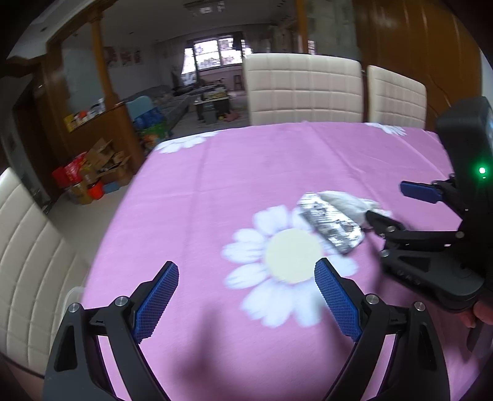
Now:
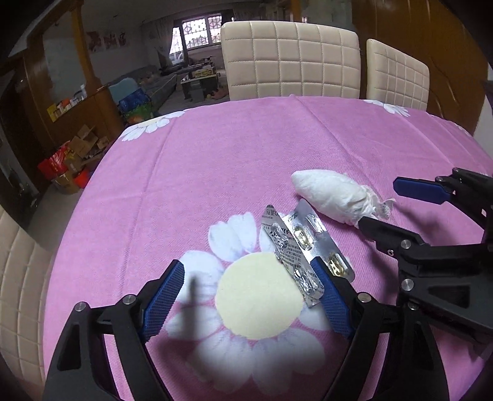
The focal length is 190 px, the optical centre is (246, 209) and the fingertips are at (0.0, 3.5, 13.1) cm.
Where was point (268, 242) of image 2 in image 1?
[299, 222]
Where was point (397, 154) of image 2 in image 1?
[390, 166]
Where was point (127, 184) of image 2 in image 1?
[178, 186]
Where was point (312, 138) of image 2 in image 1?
[323, 157]
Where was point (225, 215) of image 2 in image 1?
[267, 206]
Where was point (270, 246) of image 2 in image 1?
[302, 224]
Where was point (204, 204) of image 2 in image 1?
[252, 200]
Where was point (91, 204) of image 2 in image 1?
[141, 200]
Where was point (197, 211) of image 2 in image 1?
[247, 204]
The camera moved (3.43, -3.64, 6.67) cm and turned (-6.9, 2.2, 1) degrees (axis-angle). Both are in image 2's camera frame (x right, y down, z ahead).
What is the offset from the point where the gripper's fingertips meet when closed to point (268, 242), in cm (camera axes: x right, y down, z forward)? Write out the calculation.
Same point in image 1: (299, 222)
Lens distortion: small
Without the rotation = (299, 222) rotated by (6.9, -2.2, -1) degrees = (291, 198)
Parallax in y = 198 - 242 = -44 px
Pixels from centre = 198 - 209 = -11 px
Depth = (focal length × move down - pixels from centre × move ahead) / parallax = (190 × (-3.64) - (-11) × 6.67) / (-44) = (-691.6 - (-73.37)) / (-44) = -618.23 / (-44) = 14.1 cm
Right of the camera = (x - centre x) × depth / focal length = (268 - 246) × 14.1 / 190 = 1.6 cm
Down from the camera = (y - centre y) × depth / focal length = (242 - 209) × 14.1 / 190 = 2.4 cm
From the fingertips = (right, down, depth) - fingertips = (1.6, 2.4, 14.1) - (0.0, 3.5, 13.1) = (1.6, -1.1, 1.0) cm
Between the fingers? maybe
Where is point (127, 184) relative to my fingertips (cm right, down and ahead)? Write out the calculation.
Same point in image 1: (178, 186)
Lens distortion: too large to triangulate
Depth by eye ≈ 20.7 cm
Right of the camera ≈ -15.1 cm
Down from the camera ≈ -3.1 cm
From the fingertips = (right, down, depth) - fingertips = (-15.1, -3.1, 20.7) - (0.0, 3.5, 13.1) = (-15.1, -6.6, 7.6) cm
Between the fingers? no
